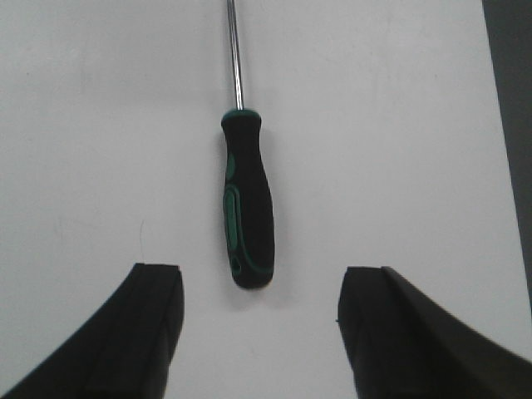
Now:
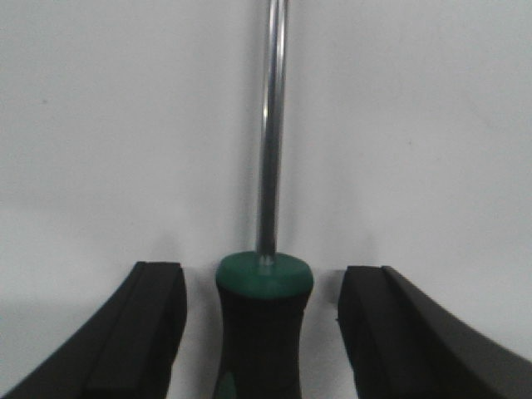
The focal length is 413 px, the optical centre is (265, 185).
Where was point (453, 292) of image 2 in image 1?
[331, 135]
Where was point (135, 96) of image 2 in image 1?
[176, 72]
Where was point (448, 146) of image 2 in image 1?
[312, 73]
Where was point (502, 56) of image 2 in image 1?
[326, 35]
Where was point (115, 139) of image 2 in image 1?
[169, 89]
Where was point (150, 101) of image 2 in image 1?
[182, 73]
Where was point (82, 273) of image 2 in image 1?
[159, 147]
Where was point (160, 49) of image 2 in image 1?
[185, 53]
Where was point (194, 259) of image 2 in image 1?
[208, 135]
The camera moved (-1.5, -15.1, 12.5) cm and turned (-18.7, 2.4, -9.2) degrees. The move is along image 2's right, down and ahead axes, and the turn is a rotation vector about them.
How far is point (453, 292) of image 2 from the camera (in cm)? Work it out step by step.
In image 1: (331, 135)
Lens distortion: small
Corrected for the turn = (331, 135) rotated by (18.7, -2.4, 9.2) degrees = (338, 0)
Parallax in y = 0 - 292 = -292 px
Pixels from centre = 0 - 185 = -185 px
Depth = (focal length * move down - pixels from centre * move ahead) / parallax = (413 * (-15.1) - (-185) * 12.5) / (-292) = (-6236.3 - (-2312.5)) / (-292) = -3923.8 / (-292) = 13.4 cm
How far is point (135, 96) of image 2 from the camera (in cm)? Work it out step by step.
In image 1: (176, 72)
Lens distortion: small
Corrected for the turn = (176, 72) rotated by (18.7, -2.4, 9.2) degrees = (176, -113)
Parallax in y = -113 - 96 = -209 px
Pixels from centre = -113 - 185 = -298 px
Depth = (focal length * move down - pixels from centre * move ahead) / parallax = (413 * (-15.1) - (-298) * 12.5) / (-209) = (-6236.3 - (-3725)) / (-209) = -2511.3 / (-209) = 12.0 cm
